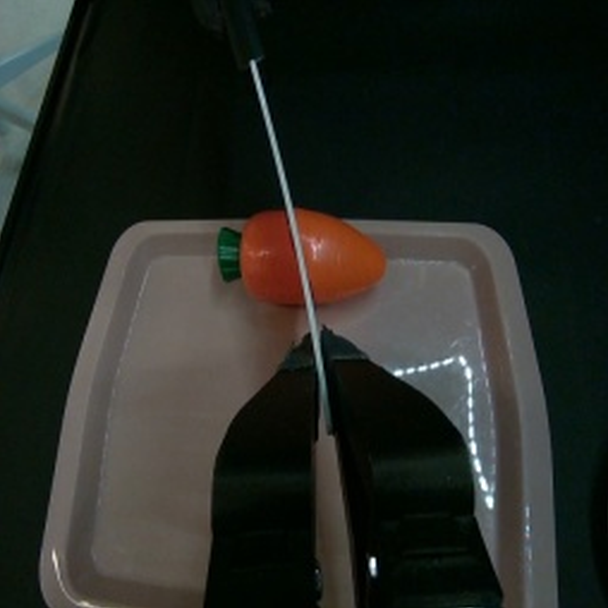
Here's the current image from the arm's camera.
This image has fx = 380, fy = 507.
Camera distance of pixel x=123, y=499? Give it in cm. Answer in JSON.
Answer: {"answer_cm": 18.7}
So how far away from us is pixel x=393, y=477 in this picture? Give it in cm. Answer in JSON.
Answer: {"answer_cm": 7.2}
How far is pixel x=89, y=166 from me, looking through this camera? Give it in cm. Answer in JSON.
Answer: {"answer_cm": 26.7}
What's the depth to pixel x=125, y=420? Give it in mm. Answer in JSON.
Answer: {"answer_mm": 200}
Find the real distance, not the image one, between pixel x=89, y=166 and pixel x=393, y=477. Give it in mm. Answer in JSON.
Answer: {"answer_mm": 277}
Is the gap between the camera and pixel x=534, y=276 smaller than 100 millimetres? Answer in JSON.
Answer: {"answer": false}
